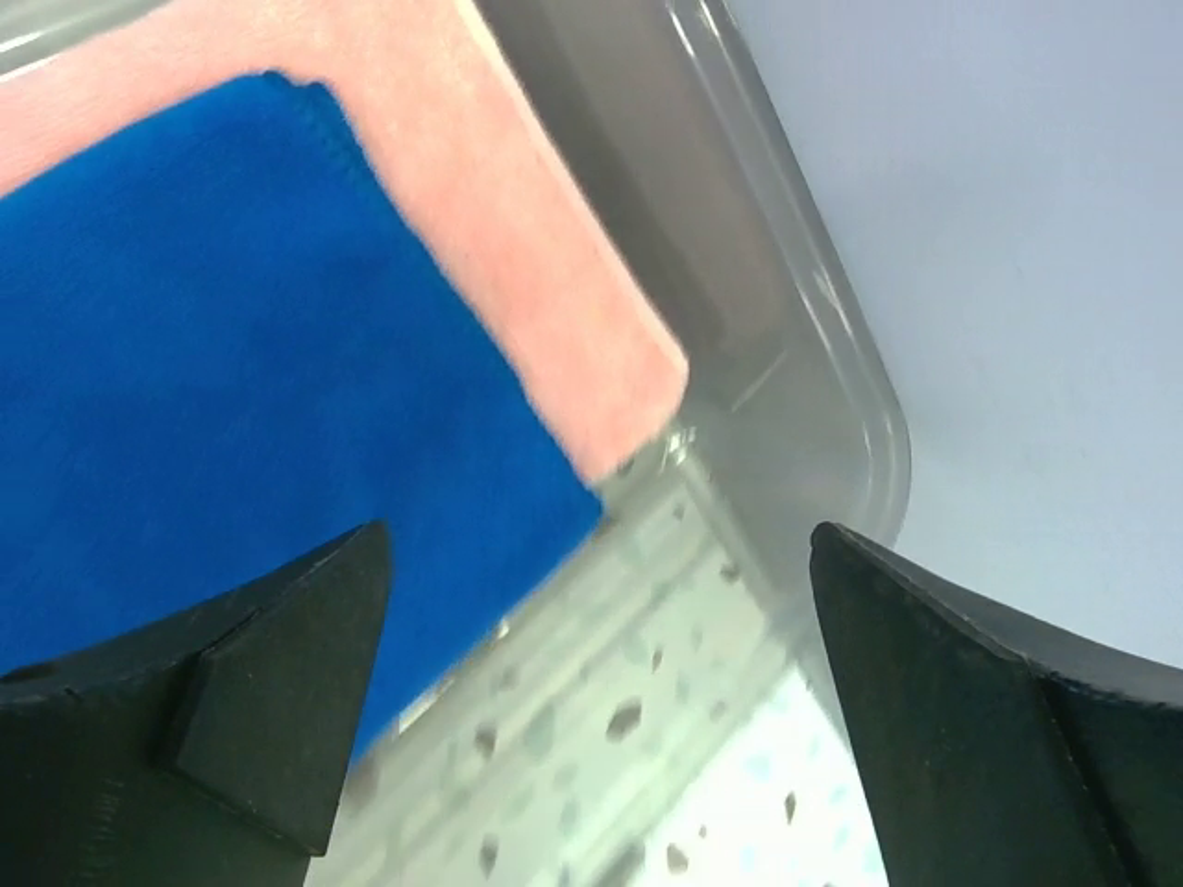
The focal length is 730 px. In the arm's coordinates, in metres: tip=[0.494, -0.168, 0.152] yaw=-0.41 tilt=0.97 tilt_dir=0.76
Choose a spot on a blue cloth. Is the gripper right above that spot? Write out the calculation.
Blue cloth: at (248, 374)
Where the gripper would land: (453, 506)
Error right in the image ~ -0.060 m
Error up in the image ~ 0.039 m
Image right, in the arm's axes = (cos(yaw), sin(yaw)) = (cos(-0.41), sin(-0.41)) = (0.917, -0.399)
Image up, in the arm's axes = (-sin(yaw), cos(yaw)) = (0.399, 0.917)
Move = error right * image right + error up * image up = -0.060 * (0.917, -0.399) + 0.039 * (0.399, 0.917) = (-0.039, 0.060) m
New position = tip + move = (0.494, -0.168) + (-0.039, 0.060) = (0.455, -0.108) m
Length of the move = sqrt((-0.039)**2 + 0.060**2) = 0.072 m
Lined up (within 0.02 m)? 0.072 >= 0.02, so no
